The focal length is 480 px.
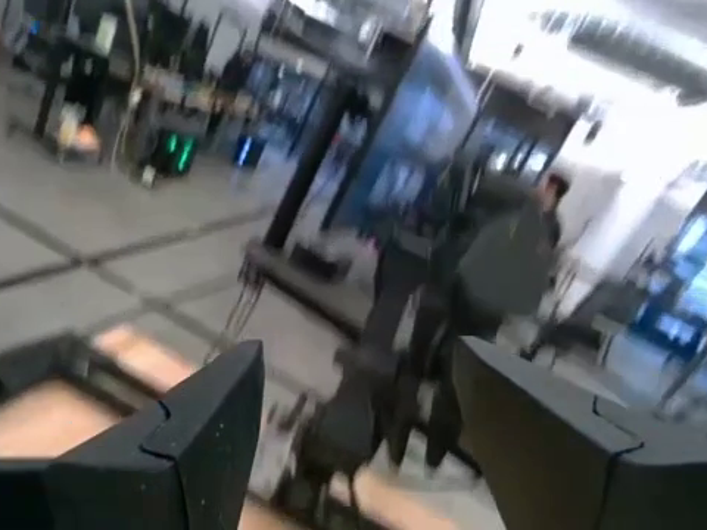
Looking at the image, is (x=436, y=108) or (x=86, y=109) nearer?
(x=436, y=108)

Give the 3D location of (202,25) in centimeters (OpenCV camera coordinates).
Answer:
(-142.6, -225.8, 439.0)

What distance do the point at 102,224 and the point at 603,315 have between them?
12.103 feet

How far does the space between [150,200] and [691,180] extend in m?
4.32

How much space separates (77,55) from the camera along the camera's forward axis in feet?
12.28

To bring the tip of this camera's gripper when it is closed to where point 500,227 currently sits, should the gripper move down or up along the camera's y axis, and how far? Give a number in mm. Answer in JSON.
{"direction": "up", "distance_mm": 47}

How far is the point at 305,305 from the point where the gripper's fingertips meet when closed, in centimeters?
86.4

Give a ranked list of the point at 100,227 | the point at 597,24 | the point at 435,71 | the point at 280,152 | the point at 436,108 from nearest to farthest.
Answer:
the point at 435,71 < the point at 436,108 < the point at 100,227 < the point at 597,24 < the point at 280,152

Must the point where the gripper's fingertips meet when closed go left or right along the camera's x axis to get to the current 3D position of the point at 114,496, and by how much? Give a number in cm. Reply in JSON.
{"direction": "left", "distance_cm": 2.2}

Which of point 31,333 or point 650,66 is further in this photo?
point 650,66

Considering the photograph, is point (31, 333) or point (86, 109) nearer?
point (31, 333)

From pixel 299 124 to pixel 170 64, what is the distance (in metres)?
1.39

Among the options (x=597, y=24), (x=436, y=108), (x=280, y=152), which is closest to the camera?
(x=436, y=108)

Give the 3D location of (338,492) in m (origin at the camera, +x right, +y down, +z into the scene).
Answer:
(-0.022, 0.309, 0.643)

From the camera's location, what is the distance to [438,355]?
1.357 feet

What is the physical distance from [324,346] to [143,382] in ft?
8.04

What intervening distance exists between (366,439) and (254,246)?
1.907 feet

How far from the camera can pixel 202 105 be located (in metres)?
4.73

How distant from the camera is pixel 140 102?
13.904ft

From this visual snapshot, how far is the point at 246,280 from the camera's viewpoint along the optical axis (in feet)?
3.58

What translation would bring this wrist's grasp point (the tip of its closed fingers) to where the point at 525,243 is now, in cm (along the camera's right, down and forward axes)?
(12.3, -3.6, 24.8)

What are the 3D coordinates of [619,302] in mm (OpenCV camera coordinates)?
(1990, 284, 3759)

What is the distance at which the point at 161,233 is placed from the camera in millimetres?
3394

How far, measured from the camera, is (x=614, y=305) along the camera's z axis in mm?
3762

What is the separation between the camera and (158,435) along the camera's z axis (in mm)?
61

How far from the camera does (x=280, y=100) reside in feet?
16.29

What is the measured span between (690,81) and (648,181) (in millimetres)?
756
